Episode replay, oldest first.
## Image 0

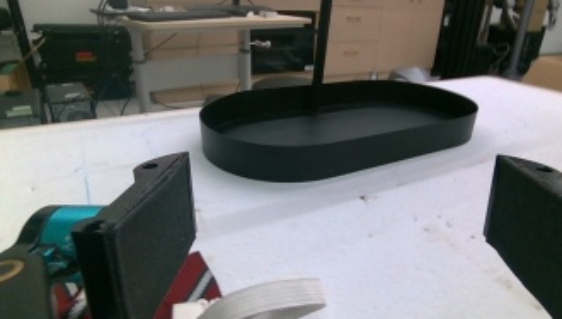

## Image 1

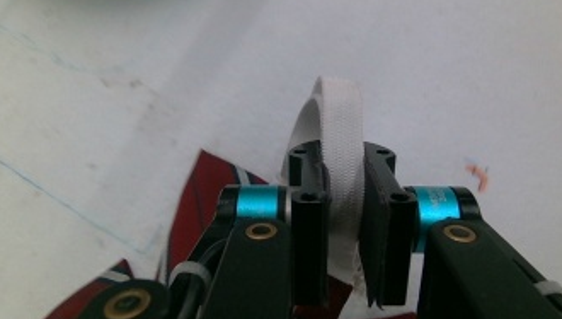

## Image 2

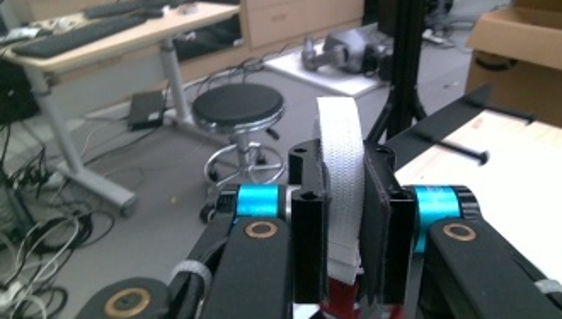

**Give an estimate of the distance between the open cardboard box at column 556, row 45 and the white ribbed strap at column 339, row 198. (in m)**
As the crow flies, the open cardboard box at column 556, row 45 to the white ribbed strap at column 339, row 198 is 1.71 m.

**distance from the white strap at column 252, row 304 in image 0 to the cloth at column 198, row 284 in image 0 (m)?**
Taking depth into account, the white strap at column 252, row 304 in image 0 and the cloth at column 198, row 284 in image 0 are 0.05 m apart.

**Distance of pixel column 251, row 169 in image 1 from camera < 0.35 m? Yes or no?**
Yes.

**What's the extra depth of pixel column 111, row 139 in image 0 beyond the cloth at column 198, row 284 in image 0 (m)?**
Relative to the camera, pixel column 111, row 139 in image 0 is deeper than the cloth at column 198, row 284 in image 0 by 0.17 m.

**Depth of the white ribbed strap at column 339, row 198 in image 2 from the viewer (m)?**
Looking through the camera, the white ribbed strap at column 339, row 198 in image 2 is about 0.10 m away.

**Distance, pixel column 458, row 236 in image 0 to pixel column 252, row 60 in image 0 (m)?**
Pixel column 252, row 60 in image 0 lies at a distance from pixel column 458, row 236 in image 0 of about 2.65 m.

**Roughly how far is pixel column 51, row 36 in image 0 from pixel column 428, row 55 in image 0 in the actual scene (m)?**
A string stretched from pixel column 51, row 36 in image 0 to pixel column 428, row 55 in image 0 would measure 3.10 m.

